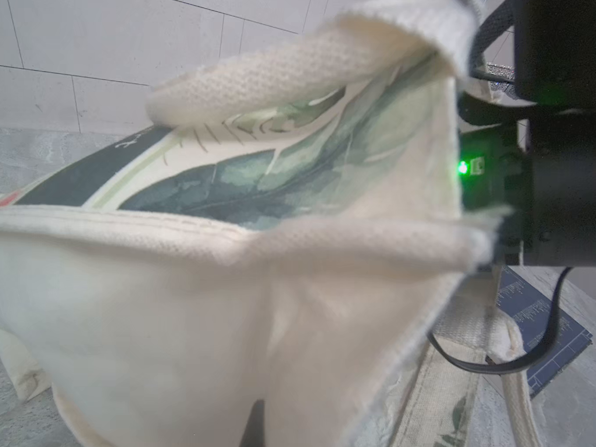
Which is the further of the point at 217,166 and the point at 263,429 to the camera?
the point at 217,166

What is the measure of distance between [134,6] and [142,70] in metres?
0.083

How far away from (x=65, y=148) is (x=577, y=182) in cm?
52.2

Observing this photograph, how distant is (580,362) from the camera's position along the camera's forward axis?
1.302 feet

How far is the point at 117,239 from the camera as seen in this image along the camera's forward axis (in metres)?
0.097

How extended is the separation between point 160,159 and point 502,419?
36.2 cm

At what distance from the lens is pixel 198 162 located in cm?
10.9

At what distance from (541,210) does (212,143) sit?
127 mm

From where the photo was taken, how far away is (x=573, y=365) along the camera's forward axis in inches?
15.30

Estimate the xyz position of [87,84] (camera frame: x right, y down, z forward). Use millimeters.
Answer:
(-345, -212, 462)

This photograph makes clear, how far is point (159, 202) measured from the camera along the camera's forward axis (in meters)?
0.106

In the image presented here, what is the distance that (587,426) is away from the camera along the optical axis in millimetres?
321

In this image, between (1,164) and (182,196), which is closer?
(182,196)

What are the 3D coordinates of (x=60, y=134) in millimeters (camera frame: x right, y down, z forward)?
(-356, -124, 417)

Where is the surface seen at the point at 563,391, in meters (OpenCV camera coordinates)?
(0.299, 0.179, 0.348)

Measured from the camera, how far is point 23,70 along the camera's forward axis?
41.6cm

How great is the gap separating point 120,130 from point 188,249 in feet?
1.762

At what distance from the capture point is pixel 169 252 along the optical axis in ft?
0.307

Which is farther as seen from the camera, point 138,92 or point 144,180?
point 138,92

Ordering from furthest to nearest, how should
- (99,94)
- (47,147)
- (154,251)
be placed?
(99,94), (47,147), (154,251)

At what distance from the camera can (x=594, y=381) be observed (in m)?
0.378

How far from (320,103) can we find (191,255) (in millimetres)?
60

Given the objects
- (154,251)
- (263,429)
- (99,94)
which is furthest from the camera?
(99,94)
